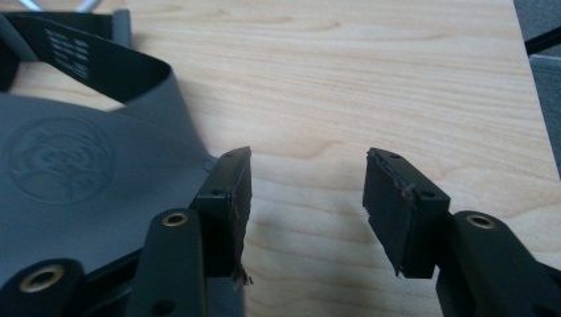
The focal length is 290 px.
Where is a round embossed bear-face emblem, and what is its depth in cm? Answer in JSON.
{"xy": [58, 152], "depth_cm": 8.2}
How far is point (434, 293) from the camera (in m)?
0.102
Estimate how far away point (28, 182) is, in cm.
7.8
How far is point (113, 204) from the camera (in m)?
0.094
